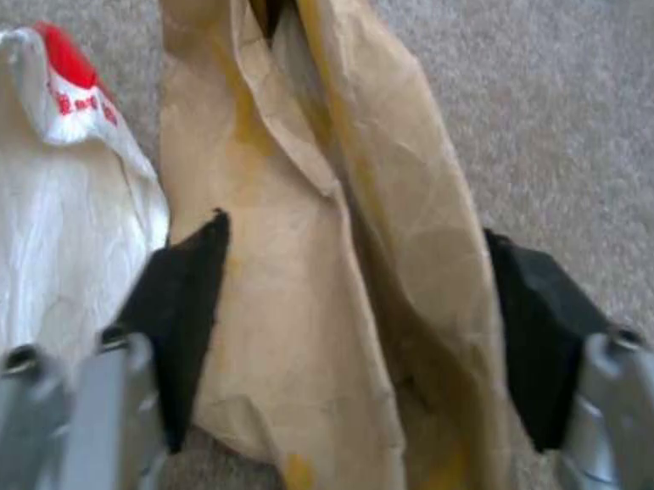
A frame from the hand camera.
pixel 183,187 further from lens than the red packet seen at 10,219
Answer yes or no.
Yes.
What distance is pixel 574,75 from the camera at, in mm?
Pixel 574,75 sits about 268mm away.
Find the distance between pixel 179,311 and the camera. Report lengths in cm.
The depth is 8.6cm.
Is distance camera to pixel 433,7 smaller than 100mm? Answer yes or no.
No.
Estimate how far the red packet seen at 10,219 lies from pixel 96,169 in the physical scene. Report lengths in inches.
About 1.3in apart.
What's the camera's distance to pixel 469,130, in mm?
224mm, roughly.
